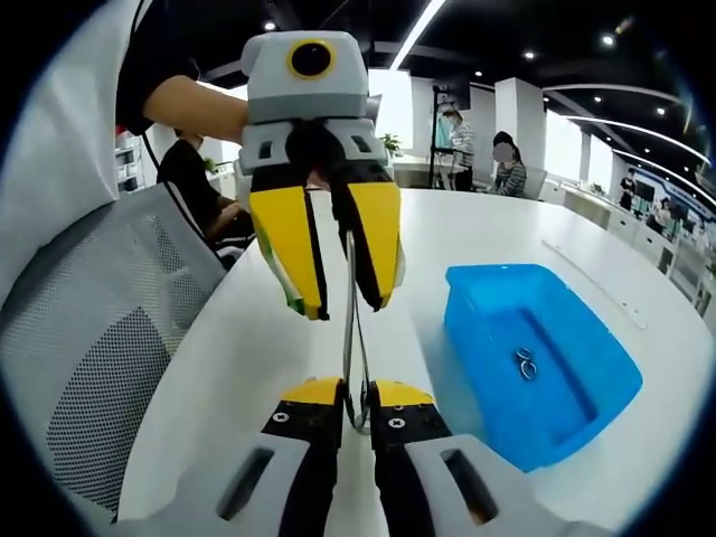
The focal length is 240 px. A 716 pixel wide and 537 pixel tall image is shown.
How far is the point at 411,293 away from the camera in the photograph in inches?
9.71

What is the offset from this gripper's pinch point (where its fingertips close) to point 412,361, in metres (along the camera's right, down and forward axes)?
(0.037, 0.006, 0.044)

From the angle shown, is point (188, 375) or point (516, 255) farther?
point (516, 255)

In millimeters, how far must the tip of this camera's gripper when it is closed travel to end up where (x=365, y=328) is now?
79

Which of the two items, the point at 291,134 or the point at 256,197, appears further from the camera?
the point at 291,134

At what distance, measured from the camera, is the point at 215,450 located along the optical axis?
0.10m

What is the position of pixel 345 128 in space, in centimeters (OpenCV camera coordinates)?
(-0.8, -8.8, 12.3)

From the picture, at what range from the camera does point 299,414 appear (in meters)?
0.07

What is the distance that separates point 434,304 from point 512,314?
0.09 m

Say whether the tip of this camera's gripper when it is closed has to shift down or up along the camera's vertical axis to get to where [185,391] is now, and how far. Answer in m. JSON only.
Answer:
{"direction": "down", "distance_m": 0.031}

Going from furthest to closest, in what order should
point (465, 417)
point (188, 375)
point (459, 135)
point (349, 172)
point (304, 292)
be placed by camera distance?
1. point (459, 135)
2. point (188, 375)
3. point (465, 417)
4. point (349, 172)
5. point (304, 292)

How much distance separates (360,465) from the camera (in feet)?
0.33

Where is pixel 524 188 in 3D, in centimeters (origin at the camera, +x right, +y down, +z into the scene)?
(154.1, -79.4, 171.1)

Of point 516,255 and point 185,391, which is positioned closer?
point 185,391

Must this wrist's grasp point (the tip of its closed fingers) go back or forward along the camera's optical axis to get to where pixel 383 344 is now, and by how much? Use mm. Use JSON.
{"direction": "forward", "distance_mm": 61}

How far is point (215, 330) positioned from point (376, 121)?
0.86 metres

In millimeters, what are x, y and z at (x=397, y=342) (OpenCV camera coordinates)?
(32, 57, 187)

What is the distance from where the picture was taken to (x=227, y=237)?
83.4 cm

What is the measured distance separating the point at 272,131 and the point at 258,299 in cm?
17.9

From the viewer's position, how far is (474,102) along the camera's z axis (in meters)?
3.29

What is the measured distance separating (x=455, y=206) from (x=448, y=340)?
48.7 centimetres

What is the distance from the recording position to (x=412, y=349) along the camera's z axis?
180mm

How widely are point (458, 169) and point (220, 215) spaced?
215.3 cm

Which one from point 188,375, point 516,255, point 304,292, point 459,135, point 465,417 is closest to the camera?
point 304,292

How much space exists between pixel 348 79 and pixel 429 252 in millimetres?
264

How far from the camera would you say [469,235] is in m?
0.40

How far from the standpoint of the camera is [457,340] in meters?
0.17
